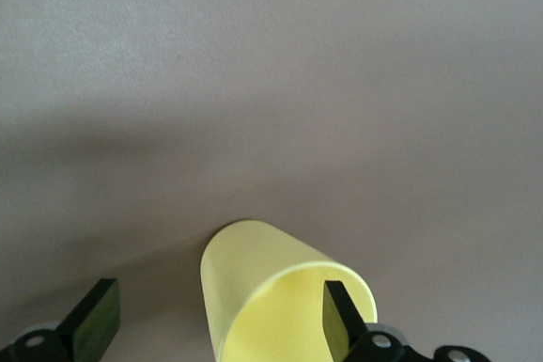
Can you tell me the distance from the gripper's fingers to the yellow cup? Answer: about 0.024 m
